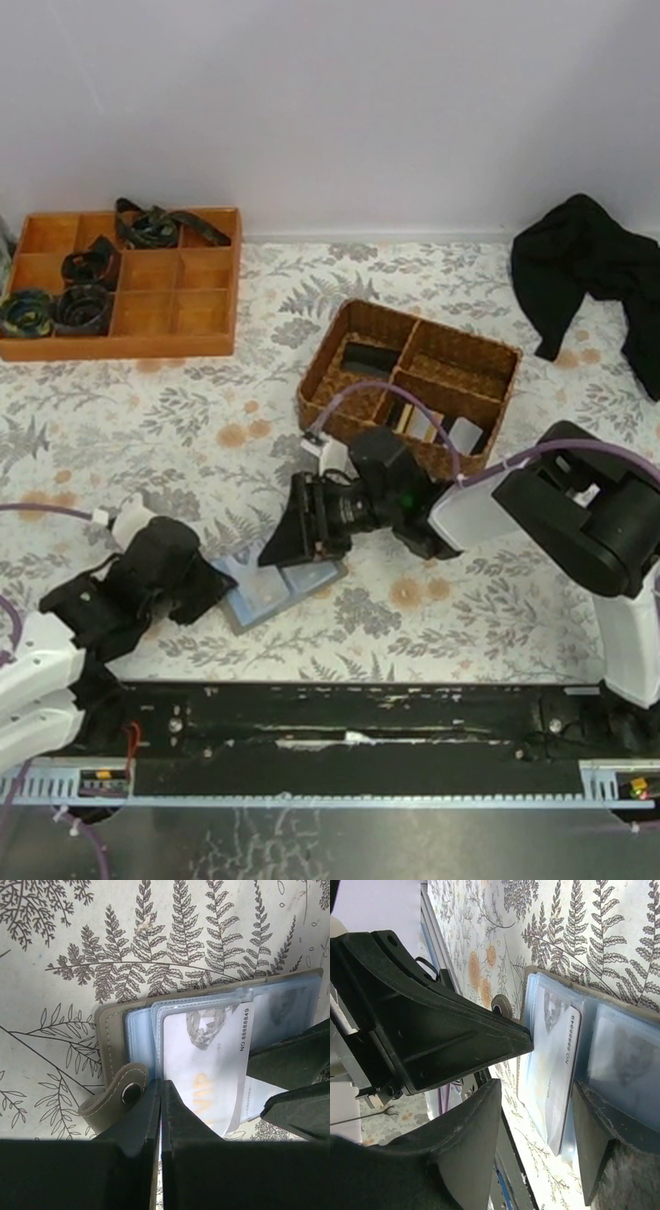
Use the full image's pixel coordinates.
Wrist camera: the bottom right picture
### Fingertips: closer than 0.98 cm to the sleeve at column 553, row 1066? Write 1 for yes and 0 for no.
0

